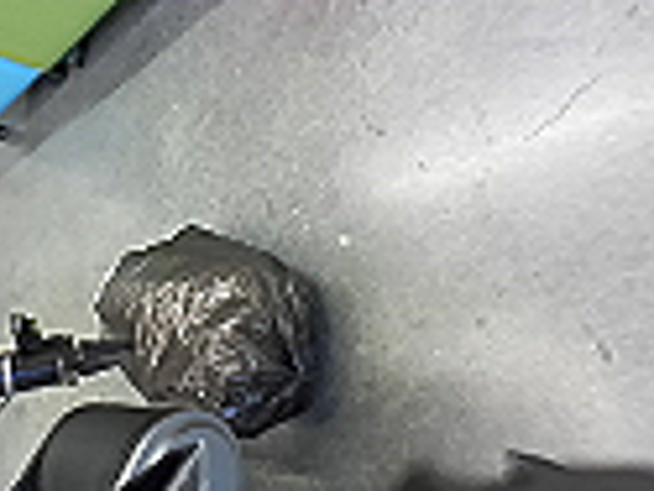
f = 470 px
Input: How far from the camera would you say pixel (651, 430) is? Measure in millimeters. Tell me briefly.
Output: That's 502 millimeters.
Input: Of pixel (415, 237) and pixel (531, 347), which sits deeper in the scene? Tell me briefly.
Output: Pixel (415, 237) is farther.
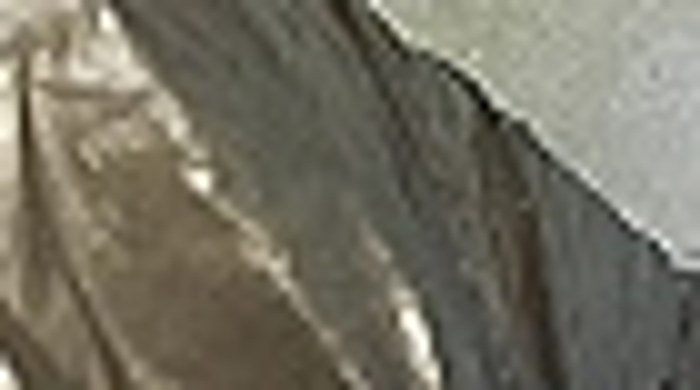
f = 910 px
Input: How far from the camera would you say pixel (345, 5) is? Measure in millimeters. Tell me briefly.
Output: That's 163 millimeters.
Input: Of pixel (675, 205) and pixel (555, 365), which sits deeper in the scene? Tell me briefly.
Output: Pixel (675, 205) is farther.
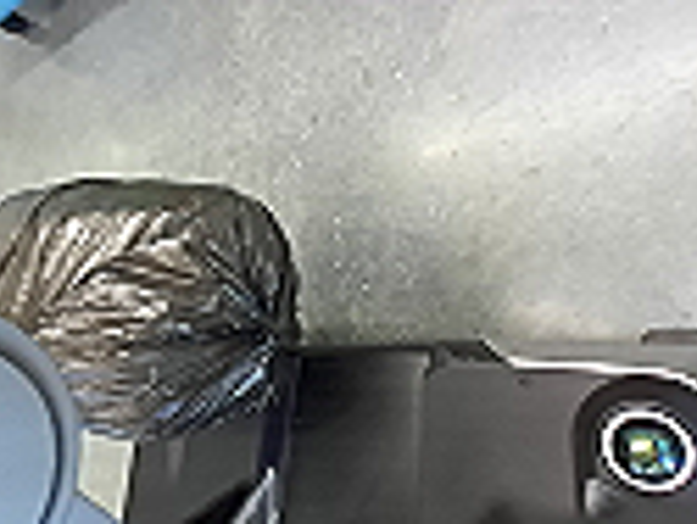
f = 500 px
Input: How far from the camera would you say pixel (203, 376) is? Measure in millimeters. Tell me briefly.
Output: That's 454 millimeters.
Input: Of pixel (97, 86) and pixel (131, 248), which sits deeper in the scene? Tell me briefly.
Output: Pixel (97, 86) is farther.
